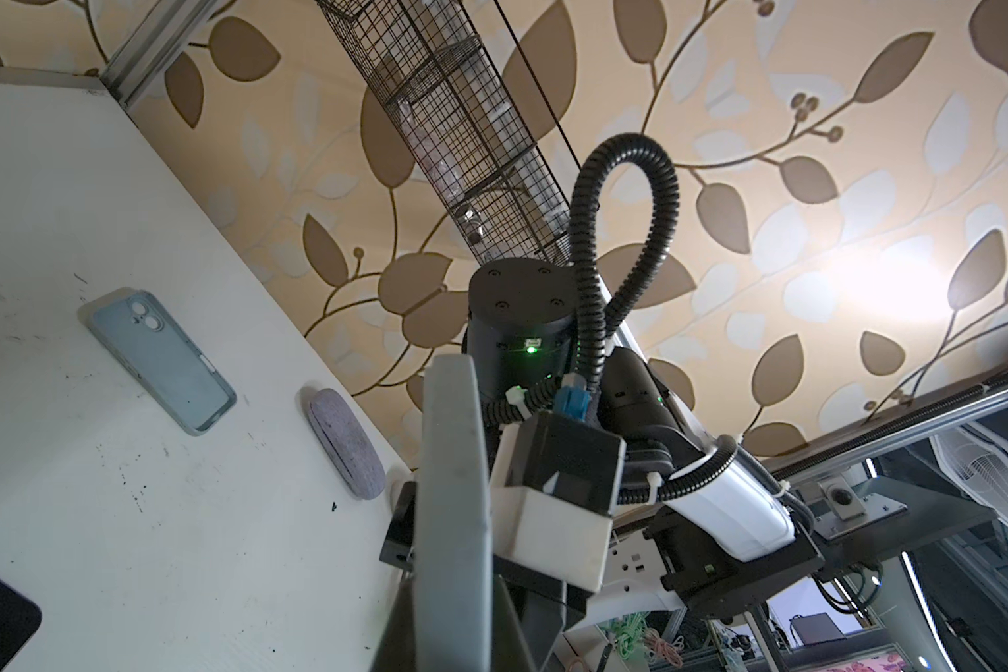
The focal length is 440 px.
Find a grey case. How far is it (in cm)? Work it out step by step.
Pixel: (131, 324)
Edges: (137, 380), (185, 334)
Size in the image = sqrt((185 - 137)**2 + (380 - 334)**2) = 66 px
Actual size ~ 7.3 cm
Depth = focal length * actual size / size in the image = 440 * 7.3 / 66 = 48.7 cm
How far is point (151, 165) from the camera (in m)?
0.58
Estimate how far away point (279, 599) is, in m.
0.45
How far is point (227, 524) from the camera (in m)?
0.44
